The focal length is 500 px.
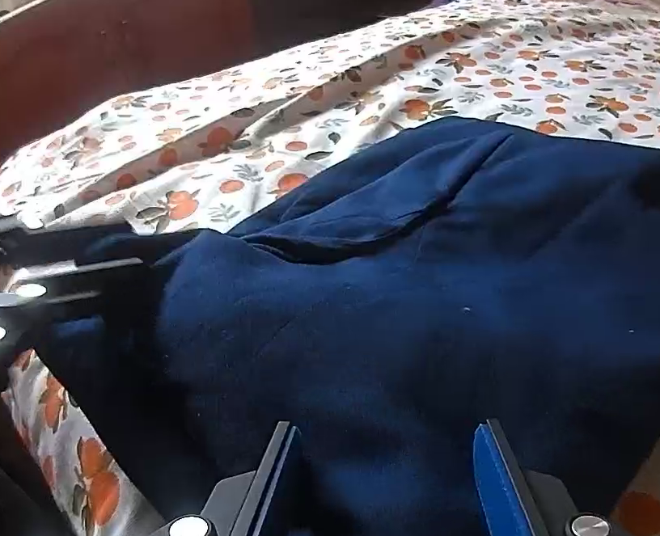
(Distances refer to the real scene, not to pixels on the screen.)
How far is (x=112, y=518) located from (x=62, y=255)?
12.3cm

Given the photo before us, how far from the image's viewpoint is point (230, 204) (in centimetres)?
39.2

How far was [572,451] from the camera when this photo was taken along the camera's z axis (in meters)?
0.14

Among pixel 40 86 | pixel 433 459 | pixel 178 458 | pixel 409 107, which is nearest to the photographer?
pixel 433 459

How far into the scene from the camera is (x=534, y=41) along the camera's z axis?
0.64 metres

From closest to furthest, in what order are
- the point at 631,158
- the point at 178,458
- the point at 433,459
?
the point at 433,459, the point at 178,458, the point at 631,158

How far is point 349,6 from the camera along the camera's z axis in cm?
148.0

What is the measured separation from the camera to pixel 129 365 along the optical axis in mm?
194

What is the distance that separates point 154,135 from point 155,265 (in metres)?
0.43

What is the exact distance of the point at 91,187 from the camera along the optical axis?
0.45 meters

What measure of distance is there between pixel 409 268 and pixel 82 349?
0.485ft

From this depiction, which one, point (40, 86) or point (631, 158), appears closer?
point (631, 158)

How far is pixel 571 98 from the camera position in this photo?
48.2cm

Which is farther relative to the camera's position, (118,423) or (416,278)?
(416,278)

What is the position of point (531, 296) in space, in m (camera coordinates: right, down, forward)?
(0.082, 0.011, 0.190)

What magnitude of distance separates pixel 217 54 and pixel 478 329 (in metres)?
1.28

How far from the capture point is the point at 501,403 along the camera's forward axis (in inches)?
5.94

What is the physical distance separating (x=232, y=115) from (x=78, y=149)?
219mm

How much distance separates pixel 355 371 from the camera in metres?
0.16

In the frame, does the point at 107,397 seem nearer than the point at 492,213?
Yes

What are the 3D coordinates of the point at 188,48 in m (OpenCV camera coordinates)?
(-0.378, -0.572, 1.176)

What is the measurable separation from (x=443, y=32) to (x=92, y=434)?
65.0 centimetres

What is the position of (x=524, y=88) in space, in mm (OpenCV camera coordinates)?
(218, -212, 517)
